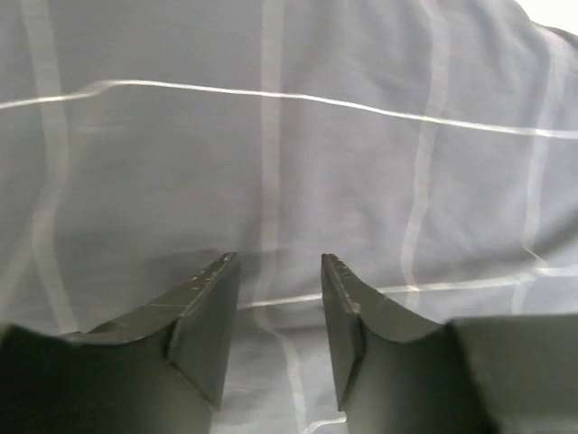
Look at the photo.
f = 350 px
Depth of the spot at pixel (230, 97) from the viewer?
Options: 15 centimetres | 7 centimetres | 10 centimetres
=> 15 centimetres
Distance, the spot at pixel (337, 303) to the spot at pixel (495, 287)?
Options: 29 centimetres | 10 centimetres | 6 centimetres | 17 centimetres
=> 17 centimetres
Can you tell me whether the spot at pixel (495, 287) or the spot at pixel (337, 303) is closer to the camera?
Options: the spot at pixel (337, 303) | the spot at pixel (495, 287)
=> the spot at pixel (337, 303)
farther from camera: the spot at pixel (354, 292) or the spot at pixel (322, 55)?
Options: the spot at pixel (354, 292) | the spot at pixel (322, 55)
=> the spot at pixel (322, 55)
